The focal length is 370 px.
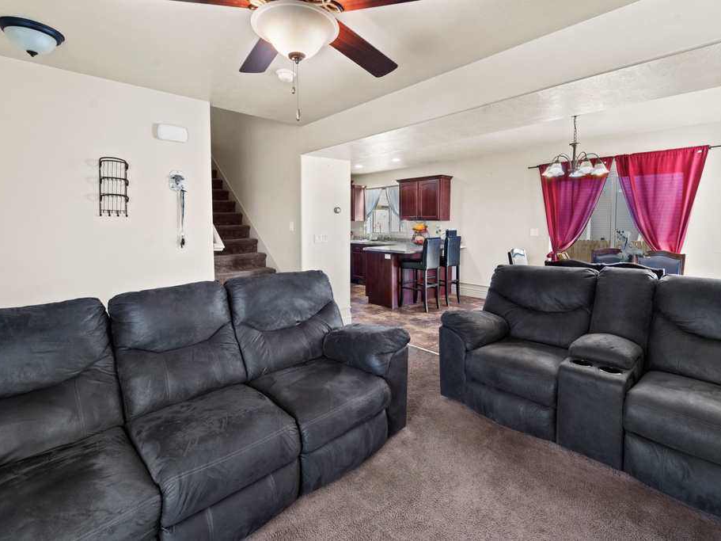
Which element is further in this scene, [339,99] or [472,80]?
[339,99]

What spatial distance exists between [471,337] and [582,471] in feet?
3.19

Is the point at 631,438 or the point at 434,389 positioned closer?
the point at 631,438

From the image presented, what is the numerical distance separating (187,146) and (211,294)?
2.21 meters

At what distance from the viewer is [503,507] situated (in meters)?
1.76

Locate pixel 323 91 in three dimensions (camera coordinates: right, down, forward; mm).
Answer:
(-344, -1646, 3367)

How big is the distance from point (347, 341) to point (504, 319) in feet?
4.52

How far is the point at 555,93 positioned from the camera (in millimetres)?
2509

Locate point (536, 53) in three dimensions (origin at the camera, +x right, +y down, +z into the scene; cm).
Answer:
(118, -146, 247)

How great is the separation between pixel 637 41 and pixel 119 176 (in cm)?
395

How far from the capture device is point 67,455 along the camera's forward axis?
1.40 metres

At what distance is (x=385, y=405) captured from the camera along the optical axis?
6.97 ft

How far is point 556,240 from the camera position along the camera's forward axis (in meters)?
5.93

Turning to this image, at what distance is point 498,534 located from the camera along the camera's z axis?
1601 millimetres

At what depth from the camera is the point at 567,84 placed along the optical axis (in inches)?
92.6

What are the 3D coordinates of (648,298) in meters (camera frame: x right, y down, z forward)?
(1.86, 0.18, 2.37)

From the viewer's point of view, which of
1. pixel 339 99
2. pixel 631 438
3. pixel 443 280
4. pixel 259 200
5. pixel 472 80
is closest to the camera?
pixel 631 438

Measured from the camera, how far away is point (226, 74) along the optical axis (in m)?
3.01

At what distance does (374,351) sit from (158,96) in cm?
320

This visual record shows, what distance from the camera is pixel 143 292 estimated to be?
6.47 ft

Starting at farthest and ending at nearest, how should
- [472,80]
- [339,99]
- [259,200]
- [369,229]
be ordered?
[369,229], [259,200], [339,99], [472,80]

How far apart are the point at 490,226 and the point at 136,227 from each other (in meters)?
5.58

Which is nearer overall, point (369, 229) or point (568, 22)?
point (568, 22)
